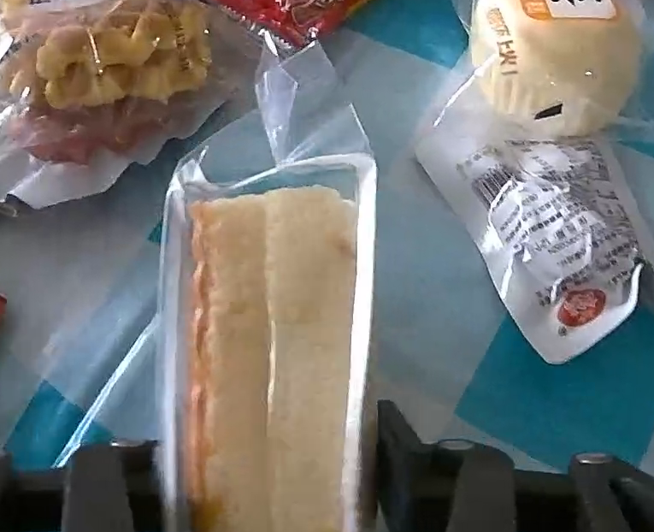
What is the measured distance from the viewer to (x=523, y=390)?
16.9 cm

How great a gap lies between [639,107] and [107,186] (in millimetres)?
183

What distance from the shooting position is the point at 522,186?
185 millimetres

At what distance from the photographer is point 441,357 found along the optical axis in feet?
0.576

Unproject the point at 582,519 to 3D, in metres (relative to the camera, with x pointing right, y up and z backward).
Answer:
(0.034, -0.033, -0.074)

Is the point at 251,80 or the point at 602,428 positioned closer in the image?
the point at 602,428

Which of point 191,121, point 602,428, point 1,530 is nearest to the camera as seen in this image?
point 1,530

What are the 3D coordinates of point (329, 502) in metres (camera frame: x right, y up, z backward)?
(0.001, -0.038, -0.098)

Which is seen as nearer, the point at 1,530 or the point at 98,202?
the point at 1,530

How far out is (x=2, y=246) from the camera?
20.9 centimetres

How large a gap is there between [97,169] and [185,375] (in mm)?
114

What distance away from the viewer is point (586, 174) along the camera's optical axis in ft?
0.620

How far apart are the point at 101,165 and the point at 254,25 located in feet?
0.248

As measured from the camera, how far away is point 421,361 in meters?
0.176

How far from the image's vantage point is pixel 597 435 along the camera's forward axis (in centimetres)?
16.0

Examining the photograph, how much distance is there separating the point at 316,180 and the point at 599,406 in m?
0.106

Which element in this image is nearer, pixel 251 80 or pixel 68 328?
pixel 68 328

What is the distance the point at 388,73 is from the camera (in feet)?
0.729

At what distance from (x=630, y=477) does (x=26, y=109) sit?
0.194 m

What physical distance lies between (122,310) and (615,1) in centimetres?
18.6

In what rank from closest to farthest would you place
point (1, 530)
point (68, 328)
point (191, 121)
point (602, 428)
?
point (1, 530)
point (602, 428)
point (68, 328)
point (191, 121)

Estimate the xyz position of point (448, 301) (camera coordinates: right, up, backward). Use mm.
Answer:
(35, -10, -183)

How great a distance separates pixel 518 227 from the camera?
0.588ft
